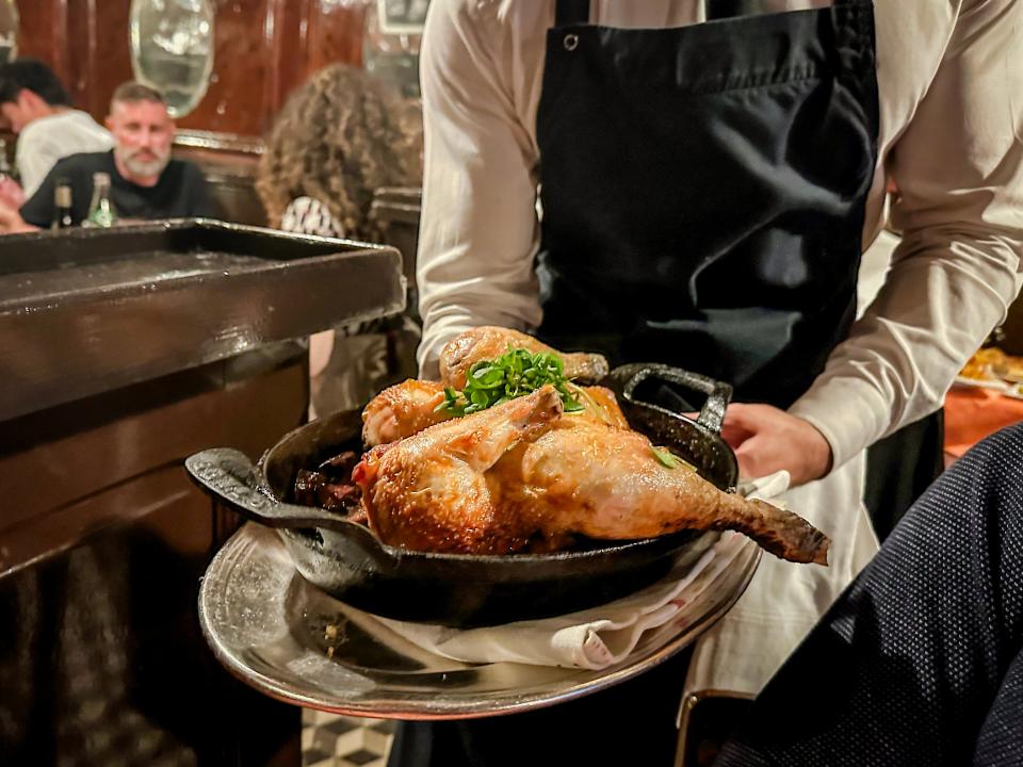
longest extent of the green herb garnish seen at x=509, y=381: 0.087m
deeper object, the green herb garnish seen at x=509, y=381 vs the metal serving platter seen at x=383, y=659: the green herb garnish
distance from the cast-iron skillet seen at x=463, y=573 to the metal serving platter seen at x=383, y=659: 0.082m
